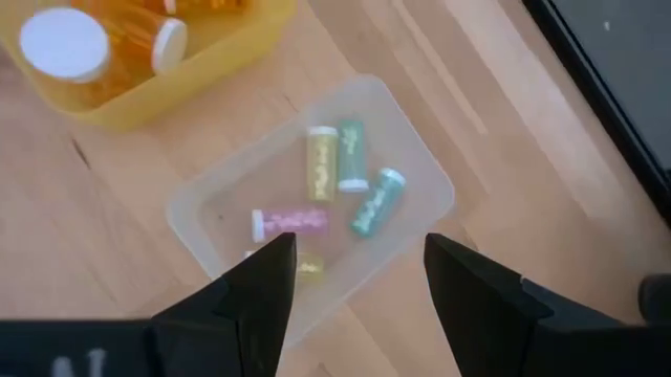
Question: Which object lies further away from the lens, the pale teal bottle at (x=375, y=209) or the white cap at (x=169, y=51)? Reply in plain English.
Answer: The pale teal bottle is the more distant one.

